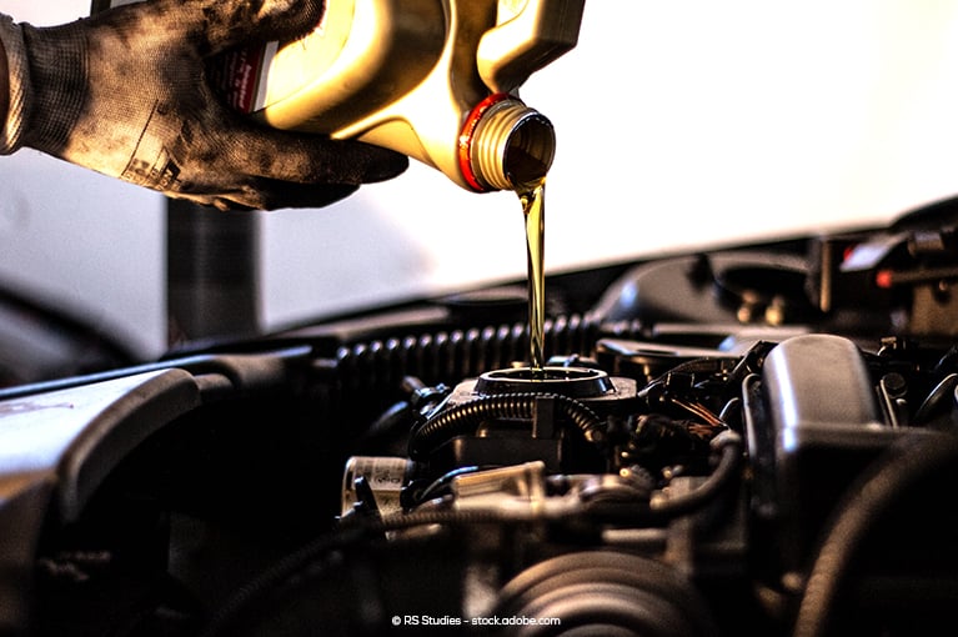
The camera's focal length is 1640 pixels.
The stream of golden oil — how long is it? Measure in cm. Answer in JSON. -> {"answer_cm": 12.0}
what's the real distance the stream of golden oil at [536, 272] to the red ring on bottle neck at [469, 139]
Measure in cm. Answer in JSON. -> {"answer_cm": 10.3}
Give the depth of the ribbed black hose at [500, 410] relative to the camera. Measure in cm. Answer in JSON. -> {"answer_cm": 88.4}
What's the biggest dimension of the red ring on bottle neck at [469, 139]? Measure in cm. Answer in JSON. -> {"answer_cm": 5.4}
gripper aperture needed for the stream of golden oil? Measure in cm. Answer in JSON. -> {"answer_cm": 0.9}
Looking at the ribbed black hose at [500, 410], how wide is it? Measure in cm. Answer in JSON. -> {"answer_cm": 1.2}
